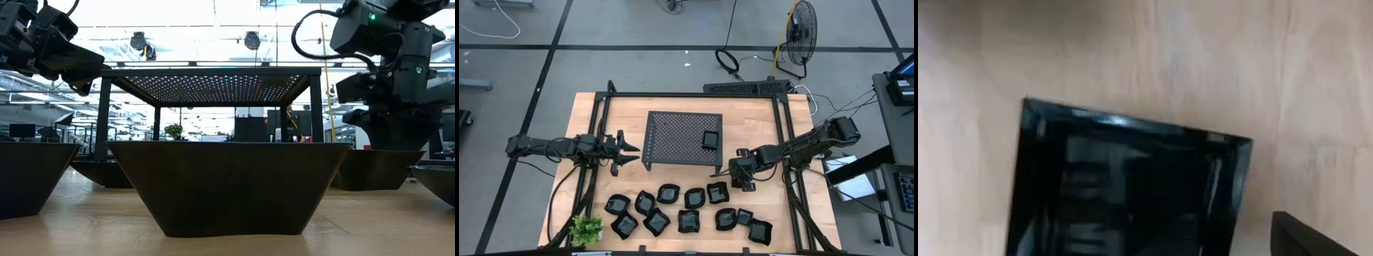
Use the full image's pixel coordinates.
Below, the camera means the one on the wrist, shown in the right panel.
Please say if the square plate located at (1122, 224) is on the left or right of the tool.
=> left
